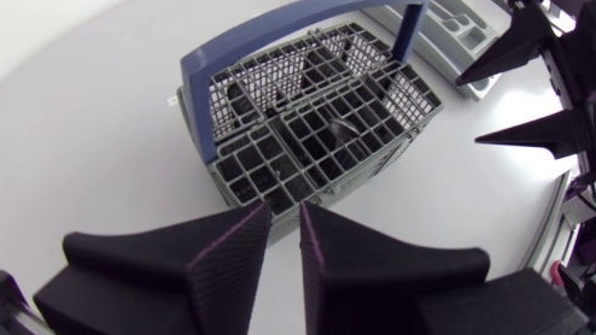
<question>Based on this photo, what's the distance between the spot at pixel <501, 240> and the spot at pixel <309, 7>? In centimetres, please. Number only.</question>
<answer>39.4</answer>
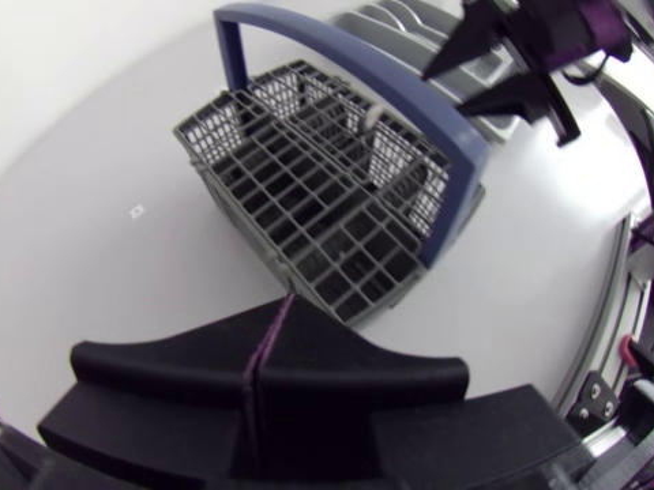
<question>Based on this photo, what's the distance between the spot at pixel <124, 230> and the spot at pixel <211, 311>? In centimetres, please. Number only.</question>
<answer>16.1</answer>
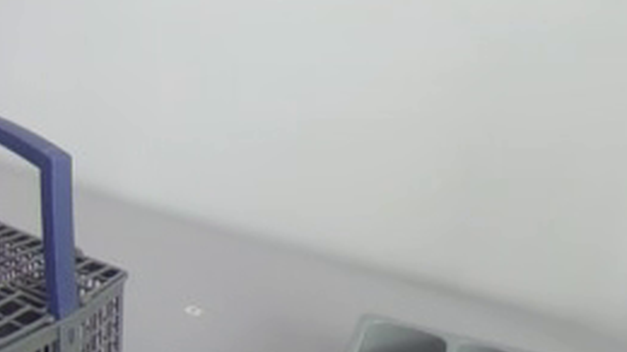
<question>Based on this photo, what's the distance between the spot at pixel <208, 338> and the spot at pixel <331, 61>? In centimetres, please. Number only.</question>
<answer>43.4</answer>
